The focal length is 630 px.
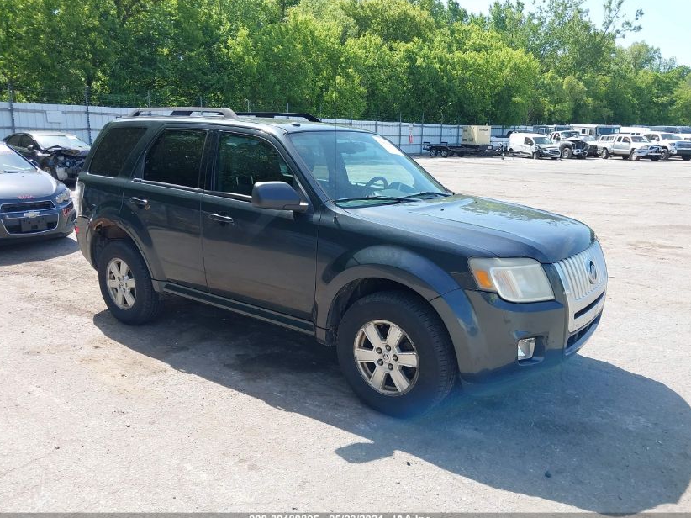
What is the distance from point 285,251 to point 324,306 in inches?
19.9

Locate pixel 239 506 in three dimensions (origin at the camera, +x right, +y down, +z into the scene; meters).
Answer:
(-0.52, 1.21, 3.10)

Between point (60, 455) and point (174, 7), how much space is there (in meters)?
40.0

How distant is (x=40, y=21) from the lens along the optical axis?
32155 millimetres

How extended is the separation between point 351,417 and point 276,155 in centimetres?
195

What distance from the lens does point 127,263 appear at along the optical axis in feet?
18.3

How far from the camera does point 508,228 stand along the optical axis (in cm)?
409

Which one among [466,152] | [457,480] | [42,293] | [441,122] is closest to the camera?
[457,480]

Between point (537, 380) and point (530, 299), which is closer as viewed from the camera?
point (530, 299)

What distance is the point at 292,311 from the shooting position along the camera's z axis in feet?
14.8

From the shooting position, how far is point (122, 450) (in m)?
3.61

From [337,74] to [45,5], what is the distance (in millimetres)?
20606

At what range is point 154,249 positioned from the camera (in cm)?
534

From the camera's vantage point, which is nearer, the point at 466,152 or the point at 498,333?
the point at 498,333

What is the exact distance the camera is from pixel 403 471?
3.43 metres

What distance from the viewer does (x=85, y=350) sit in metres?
5.15

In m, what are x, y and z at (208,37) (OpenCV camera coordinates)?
(-8.87, -14.29, 40.82)

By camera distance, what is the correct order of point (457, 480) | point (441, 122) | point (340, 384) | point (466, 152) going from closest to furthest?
point (457, 480), point (340, 384), point (466, 152), point (441, 122)

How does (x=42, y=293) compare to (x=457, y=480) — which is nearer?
(x=457, y=480)

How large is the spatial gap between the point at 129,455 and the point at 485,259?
232 centimetres

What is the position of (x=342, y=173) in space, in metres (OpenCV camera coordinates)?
(-0.02, -0.65, 4.80)

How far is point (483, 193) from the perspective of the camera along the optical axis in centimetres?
1790

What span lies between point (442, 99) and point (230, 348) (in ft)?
184
